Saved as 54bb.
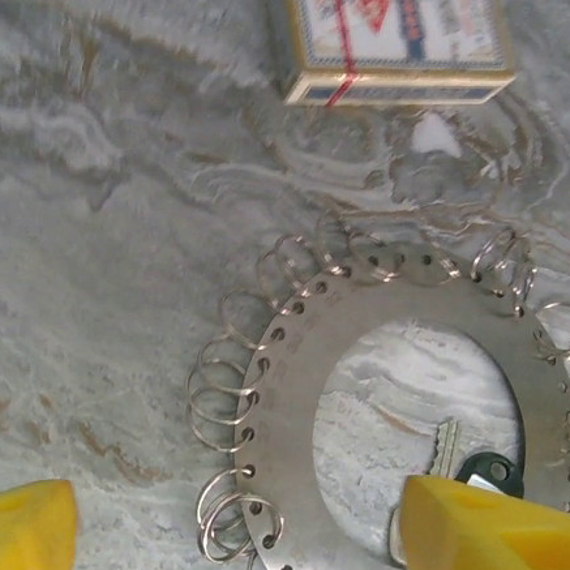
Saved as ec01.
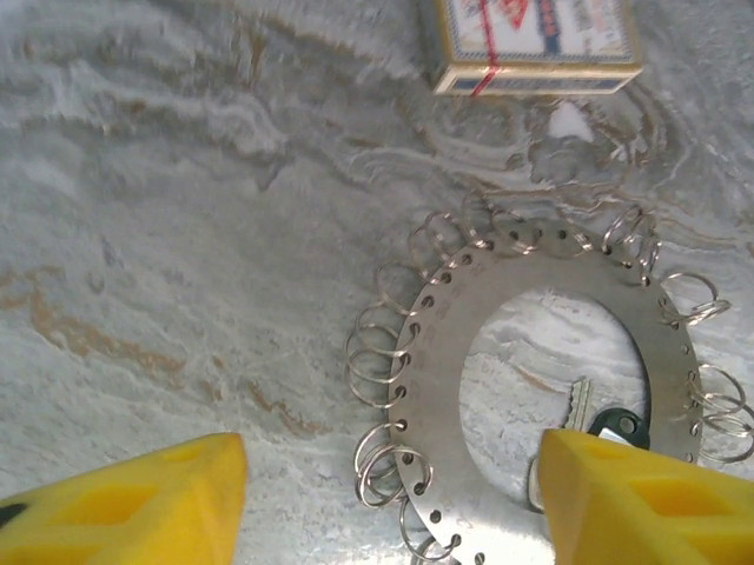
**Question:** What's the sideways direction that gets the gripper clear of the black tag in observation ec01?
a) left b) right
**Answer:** a

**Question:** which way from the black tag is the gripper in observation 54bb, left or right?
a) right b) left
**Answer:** b

